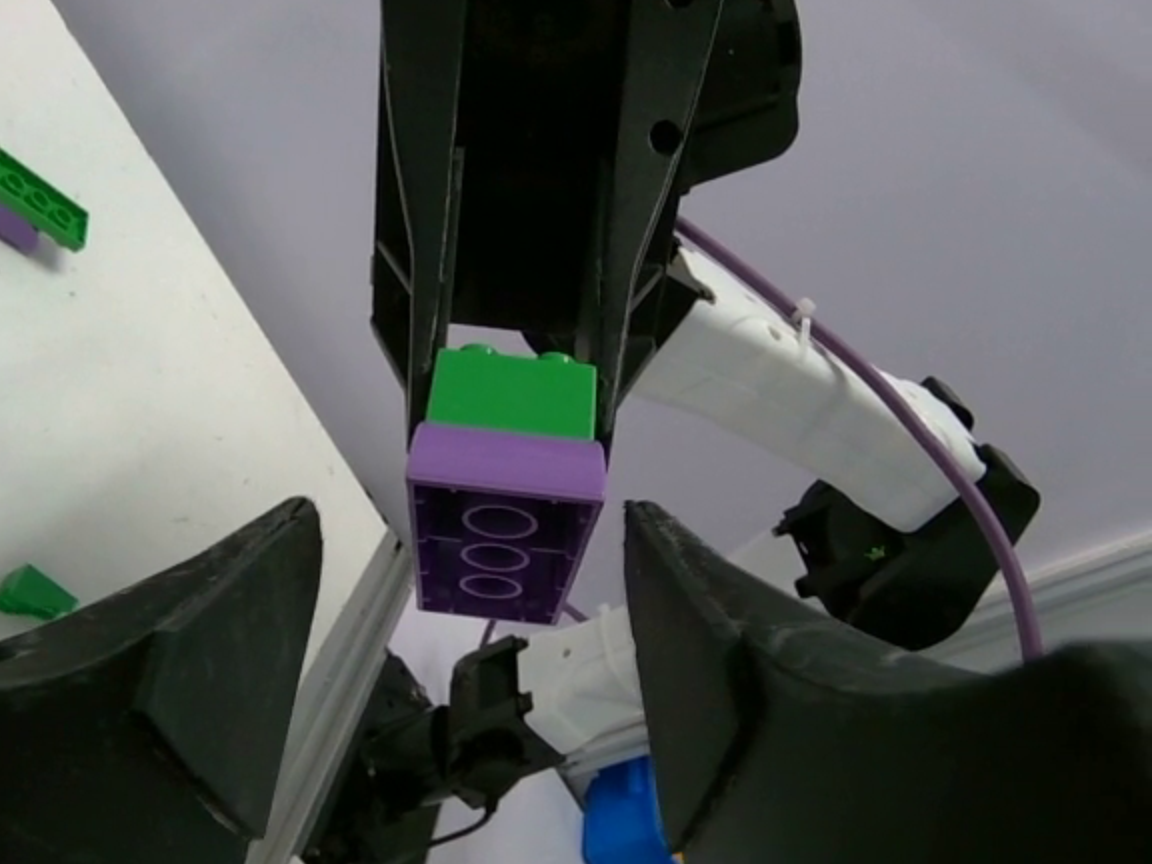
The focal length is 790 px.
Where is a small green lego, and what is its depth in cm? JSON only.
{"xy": [7, 181], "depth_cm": 44.8}
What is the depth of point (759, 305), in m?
0.351
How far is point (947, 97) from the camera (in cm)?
61.7
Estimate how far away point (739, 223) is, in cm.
66.8
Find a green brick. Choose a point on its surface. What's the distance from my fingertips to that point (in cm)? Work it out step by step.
Where the fingertips would meet: pixel (468, 516), depth ≈ 14.9 cm
Green brick: pixel (483, 389), depth ≈ 15.0 cm
Ahead = object depth - fingertip depth = 15.0 - 14.9 = 0.1 cm
Right of the fingertips ≈ 0.3 cm
Down from the fingertips ≈ -2.4 cm
Straight-line distance = sqrt(ahead^2 + right^2 + down^2) = sqrt(0.1^2 + 0.3^2 + (-2.4)^2) = 2.4 cm
